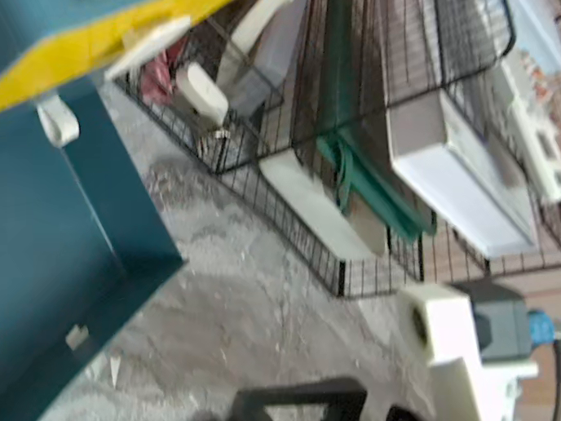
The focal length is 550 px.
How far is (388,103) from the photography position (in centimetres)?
49.2

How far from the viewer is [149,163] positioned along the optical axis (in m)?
0.473

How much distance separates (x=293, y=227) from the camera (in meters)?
0.632

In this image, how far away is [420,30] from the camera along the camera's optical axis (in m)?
0.525

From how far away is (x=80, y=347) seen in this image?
0.327 m

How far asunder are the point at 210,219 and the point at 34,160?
0.630ft

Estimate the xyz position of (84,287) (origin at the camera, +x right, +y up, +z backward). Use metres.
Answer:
(-0.138, -0.054, -0.382)

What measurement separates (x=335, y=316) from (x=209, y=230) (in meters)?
0.196

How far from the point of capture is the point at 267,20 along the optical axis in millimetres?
527

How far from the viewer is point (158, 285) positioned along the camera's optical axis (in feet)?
1.190

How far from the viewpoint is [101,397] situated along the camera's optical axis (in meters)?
0.375

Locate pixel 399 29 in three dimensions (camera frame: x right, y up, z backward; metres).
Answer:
(0.095, 0.149, -0.538)

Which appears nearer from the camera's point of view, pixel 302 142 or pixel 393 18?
pixel 302 142

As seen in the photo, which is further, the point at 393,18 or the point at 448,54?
the point at 393,18

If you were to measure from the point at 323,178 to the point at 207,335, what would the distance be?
18.3 cm

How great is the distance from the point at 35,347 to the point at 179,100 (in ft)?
0.809

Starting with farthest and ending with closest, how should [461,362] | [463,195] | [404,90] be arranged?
[463,195] > [404,90] > [461,362]

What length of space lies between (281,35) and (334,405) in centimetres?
30.4

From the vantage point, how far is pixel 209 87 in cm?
49.9

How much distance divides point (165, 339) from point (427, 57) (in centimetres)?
29.5

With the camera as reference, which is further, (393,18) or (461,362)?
(393,18)

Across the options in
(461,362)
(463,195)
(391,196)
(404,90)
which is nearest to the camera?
(461,362)

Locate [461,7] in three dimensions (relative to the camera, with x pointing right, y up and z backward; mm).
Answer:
(141, 162, -535)
